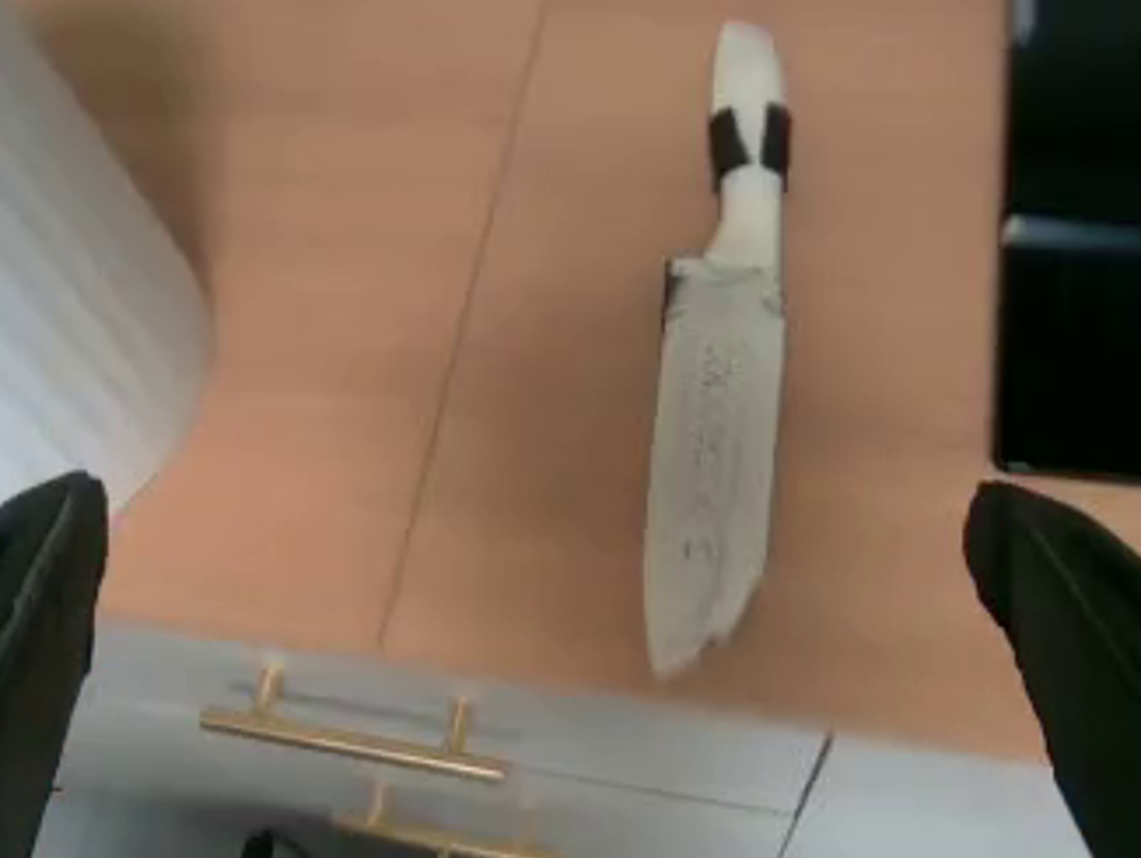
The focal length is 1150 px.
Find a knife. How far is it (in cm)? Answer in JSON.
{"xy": [726, 295], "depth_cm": 42.9}
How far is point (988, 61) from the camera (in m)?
0.467
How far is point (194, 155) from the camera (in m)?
0.522
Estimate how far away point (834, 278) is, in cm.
44.2
